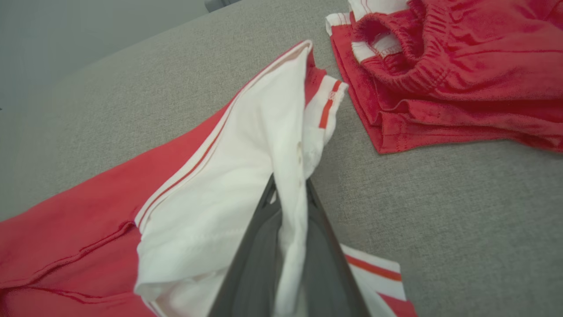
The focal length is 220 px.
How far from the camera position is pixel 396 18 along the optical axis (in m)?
0.162

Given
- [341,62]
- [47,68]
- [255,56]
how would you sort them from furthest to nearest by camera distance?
[47,68] > [255,56] > [341,62]

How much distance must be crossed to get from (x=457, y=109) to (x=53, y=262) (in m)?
0.330

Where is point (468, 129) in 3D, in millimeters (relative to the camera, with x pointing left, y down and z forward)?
(-120, -19, 135)

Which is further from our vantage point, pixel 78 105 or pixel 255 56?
pixel 78 105

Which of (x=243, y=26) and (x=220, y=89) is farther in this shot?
(x=243, y=26)

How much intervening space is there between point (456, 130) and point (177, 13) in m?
0.747

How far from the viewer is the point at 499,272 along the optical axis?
11.6cm

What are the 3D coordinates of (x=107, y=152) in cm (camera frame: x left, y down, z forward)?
(18.1, -0.6, 22.3)

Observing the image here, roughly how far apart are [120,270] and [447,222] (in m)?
0.231

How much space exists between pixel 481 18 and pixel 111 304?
31.5cm

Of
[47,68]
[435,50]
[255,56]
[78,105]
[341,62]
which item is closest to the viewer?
[435,50]

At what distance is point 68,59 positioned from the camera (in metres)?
0.675

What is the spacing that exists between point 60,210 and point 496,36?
0.367 m

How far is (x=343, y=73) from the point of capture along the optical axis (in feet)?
0.608

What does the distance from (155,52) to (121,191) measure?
0.657 ft

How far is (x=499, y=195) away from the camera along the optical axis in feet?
0.421

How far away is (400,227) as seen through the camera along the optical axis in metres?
0.135

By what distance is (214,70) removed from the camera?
0.232 m

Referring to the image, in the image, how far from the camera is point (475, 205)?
130mm

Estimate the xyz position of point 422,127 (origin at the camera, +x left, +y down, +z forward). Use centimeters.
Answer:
(-9.2, -2.0, 14.0)

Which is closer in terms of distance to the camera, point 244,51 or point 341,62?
point 341,62

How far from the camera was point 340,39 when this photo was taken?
197 millimetres
